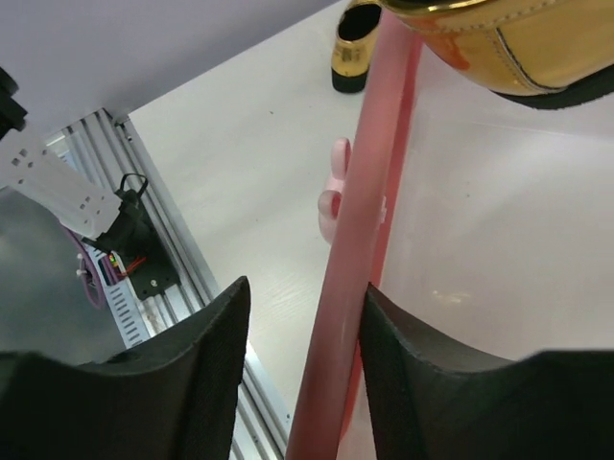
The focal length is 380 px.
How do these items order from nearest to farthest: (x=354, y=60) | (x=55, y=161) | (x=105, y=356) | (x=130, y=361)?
(x=130, y=361) < (x=55, y=161) < (x=105, y=356) < (x=354, y=60)

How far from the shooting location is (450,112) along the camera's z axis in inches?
12.84

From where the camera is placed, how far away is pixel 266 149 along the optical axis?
2.233 feet

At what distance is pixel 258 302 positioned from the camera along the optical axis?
1.913 ft

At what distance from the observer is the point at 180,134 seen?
0.71 metres

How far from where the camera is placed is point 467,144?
32.6 centimetres

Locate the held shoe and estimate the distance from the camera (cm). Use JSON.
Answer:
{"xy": [508, 38], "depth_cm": 10.2}

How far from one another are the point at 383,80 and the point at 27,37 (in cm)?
67.4

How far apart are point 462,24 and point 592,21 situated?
0.115ft

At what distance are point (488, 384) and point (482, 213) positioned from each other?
29.0 centimetres

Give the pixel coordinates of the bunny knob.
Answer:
[333,193]

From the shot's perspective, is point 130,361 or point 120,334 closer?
point 130,361

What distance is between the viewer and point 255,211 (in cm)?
63.9

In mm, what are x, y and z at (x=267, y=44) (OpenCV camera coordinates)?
(-79, -386, 771)

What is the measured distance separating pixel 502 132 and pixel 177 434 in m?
0.34

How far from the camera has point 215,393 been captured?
9.0cm

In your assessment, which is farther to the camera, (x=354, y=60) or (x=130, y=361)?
(x=354, y=60)

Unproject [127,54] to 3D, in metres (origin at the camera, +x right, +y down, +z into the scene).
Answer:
(-0.331, -0.329, 0.689)

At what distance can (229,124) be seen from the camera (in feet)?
2.33
